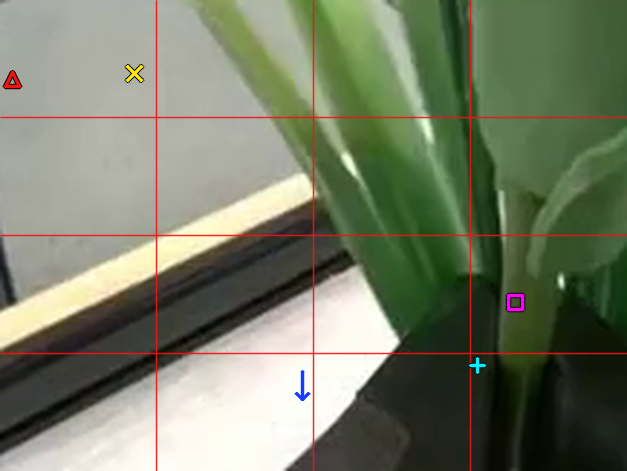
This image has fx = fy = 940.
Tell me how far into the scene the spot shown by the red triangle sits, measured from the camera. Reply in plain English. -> Along the camera's viewing axis, the spot shown by the red triangle is 161.3 cm out.
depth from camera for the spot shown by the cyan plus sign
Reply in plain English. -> Measured from the camera, the spot shown by the cyan plus sign is 8.2 cm away.
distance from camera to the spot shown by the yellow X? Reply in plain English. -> The spot shown by the yellow X has a depth from the camera of 163.7 cm.
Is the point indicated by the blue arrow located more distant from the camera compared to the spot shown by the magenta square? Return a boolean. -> True
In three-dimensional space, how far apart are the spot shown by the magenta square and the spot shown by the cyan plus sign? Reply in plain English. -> The vector from the spot shown by the magenta square to the spot shown by the cyan plus sign has a length of 1.2 cm.
